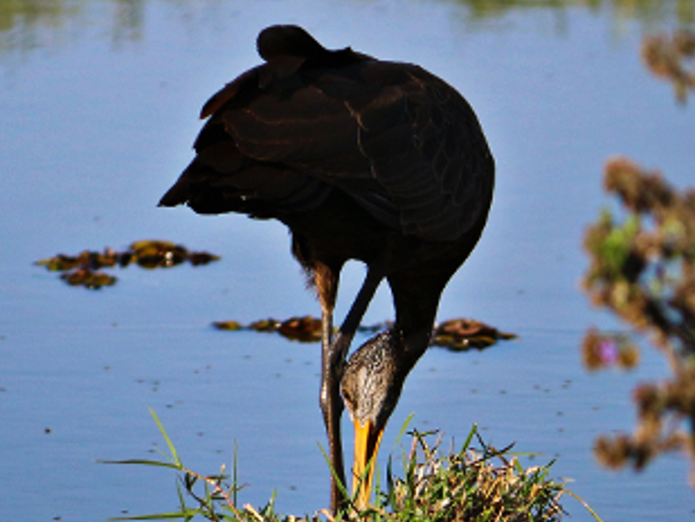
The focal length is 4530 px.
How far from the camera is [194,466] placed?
44.1 feet

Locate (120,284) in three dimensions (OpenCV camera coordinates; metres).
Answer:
(-0.92, 0.10, 18.43)

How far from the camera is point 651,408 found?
5433mm

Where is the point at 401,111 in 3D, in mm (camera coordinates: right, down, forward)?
(148, -410, 12422)

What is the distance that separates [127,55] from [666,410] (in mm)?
21056

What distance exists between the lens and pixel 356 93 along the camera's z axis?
1231 centimetres

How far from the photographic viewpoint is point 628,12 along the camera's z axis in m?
28.6

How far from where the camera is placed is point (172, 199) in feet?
38.4

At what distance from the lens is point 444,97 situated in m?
13.1

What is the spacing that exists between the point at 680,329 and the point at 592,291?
13 centimetres

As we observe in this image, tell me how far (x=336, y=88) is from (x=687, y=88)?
674 centimetres

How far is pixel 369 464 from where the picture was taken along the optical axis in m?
12.6

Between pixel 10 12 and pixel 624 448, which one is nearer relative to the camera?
pixel 624 448

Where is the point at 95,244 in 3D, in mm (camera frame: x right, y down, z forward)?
(-1074, -72, 19327)

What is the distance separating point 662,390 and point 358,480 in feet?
21.2

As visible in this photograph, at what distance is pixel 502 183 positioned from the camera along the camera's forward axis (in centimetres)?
2172

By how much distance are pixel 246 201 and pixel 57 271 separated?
6762mm

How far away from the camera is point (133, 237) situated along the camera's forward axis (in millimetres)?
19577

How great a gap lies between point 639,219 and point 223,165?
603cm
